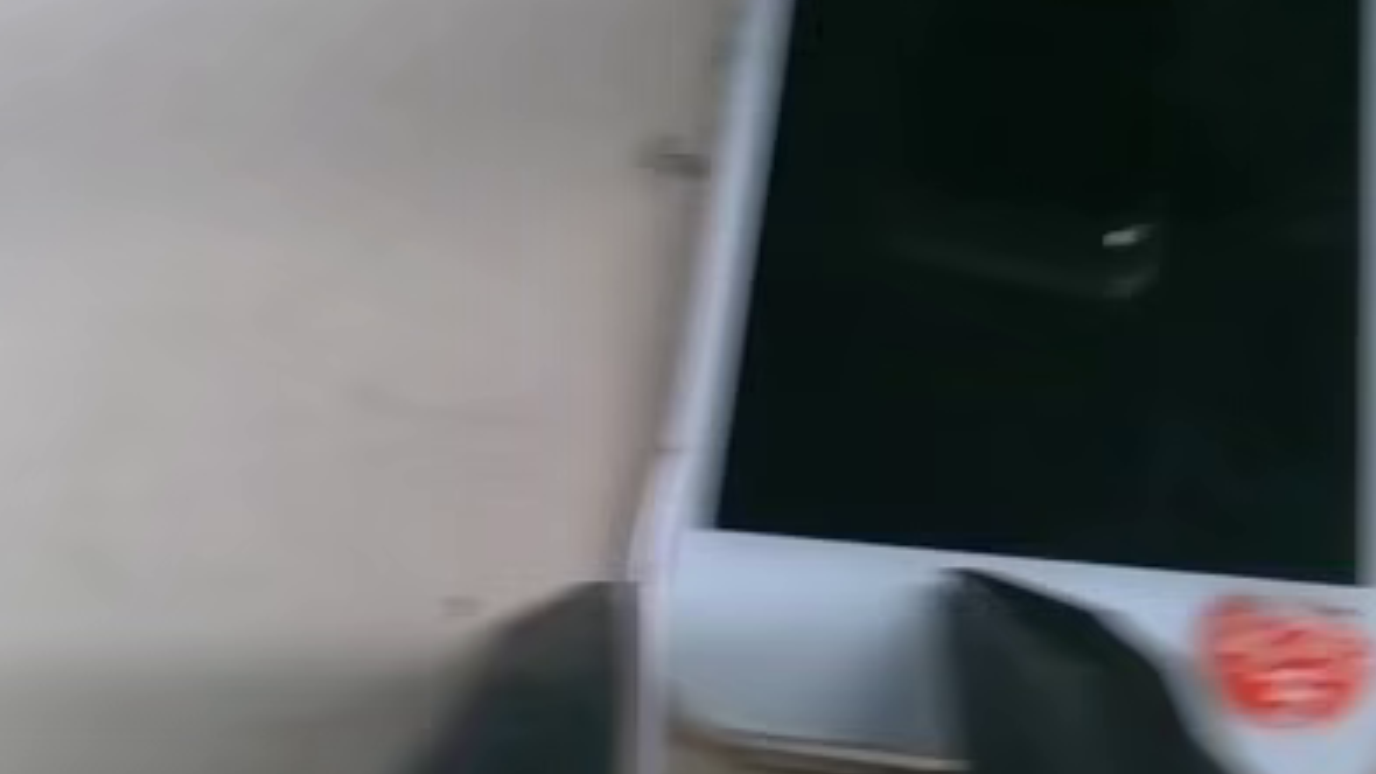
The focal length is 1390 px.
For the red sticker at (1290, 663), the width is 0.011 m.
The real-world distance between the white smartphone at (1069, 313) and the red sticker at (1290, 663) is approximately 0.030 m.
